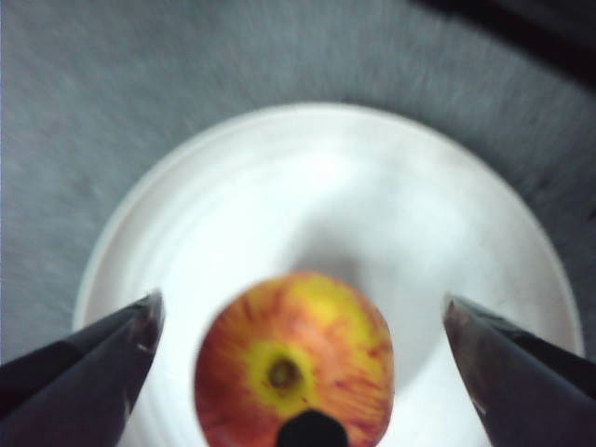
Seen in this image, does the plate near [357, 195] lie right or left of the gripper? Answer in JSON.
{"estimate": "right"}
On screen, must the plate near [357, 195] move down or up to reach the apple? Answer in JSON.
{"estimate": "down"}
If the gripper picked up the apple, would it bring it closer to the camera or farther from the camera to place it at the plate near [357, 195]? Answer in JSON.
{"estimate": "farther"}
